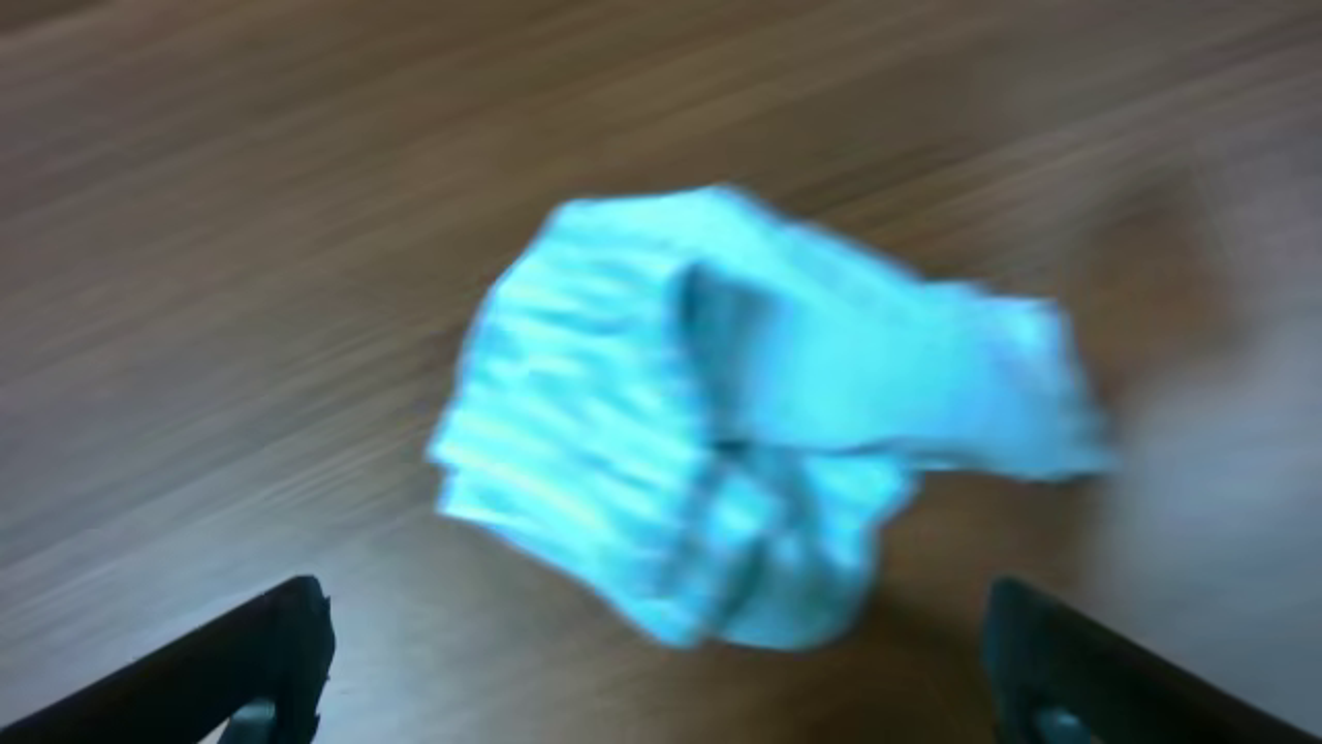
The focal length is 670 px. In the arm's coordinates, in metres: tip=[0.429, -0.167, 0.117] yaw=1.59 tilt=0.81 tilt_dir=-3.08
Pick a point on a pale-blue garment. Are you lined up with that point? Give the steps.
Pale-blue garment: pixel (728, 379)
Spot straight below the gripper: (674, 617)
Offset right in the picture ≈ 0.016 m
Offset up in the picture ≈ 0.068 m
Picture right, in the arm's axes = (cos(yaw), sin(yaw)) = (cos(1.59), sin(1.59)) = (-0.019, 1.000)
Picture up, in the arm's axes = (-sin(yaw), cos(yaw)) = (-1.000, -0.019)
Move = offset right × picture right + offset up × picture up = 0.016 × (-0.019, 1.000) + 0.068 × (-1.000, -0.019) = (-0.068, 0.015) m
New position = tip + move = (0.429, -0.167) + (-0.068, 0.015) = (0.361, -0.152) m
Length of the move = √((-0.068)² + 0.015²) = 0.070 m
Lined up (within 0.02 m)? 0.070 ≥ 0.02, so no
